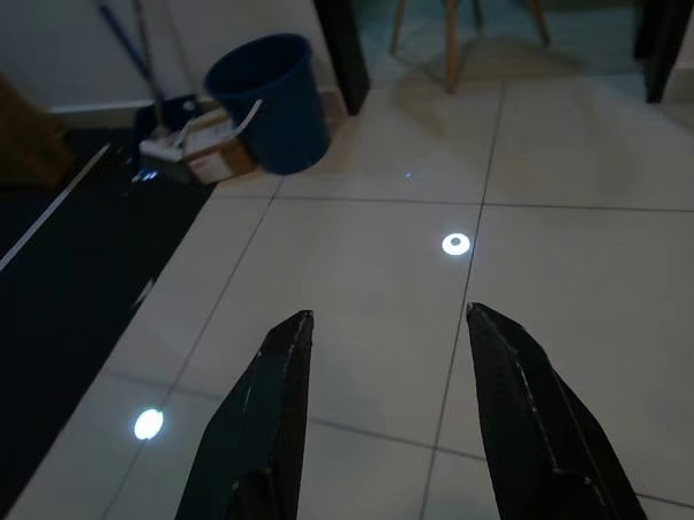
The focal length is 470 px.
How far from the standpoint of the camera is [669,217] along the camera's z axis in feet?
2.983

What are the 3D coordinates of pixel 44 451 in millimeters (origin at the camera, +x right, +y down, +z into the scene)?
(-623, 394, 971)

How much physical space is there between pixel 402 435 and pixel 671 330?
496 millimetres

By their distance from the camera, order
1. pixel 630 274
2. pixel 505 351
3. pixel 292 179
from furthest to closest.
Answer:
pixel 292 179 > pixel 630 274 > pixel 505 351

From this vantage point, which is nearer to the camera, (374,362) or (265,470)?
(265,470)

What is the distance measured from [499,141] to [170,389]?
0.968 m

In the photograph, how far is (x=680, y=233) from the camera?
88.4cm

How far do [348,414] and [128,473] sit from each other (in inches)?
17.19

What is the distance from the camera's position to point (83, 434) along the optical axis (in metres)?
0.967

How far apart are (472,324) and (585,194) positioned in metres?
1.025

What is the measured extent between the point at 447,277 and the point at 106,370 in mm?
781

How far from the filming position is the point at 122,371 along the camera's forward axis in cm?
104.2

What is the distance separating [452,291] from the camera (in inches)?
37.03

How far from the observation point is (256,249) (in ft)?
3.835

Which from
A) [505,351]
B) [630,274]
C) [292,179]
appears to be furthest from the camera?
[292,179]

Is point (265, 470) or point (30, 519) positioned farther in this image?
point (30, 519)

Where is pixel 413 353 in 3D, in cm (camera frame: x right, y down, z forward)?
(12.4, 17.6, 88.1)

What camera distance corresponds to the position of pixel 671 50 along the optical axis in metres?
1.090

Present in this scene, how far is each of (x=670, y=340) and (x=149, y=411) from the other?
98.2cm

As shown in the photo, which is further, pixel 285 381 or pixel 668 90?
pixel 668 90

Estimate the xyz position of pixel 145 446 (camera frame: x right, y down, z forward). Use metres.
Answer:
(-0.390, 0.362, 0.911)

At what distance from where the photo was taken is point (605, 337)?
816 mm

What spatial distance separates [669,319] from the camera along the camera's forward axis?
80.6 cm
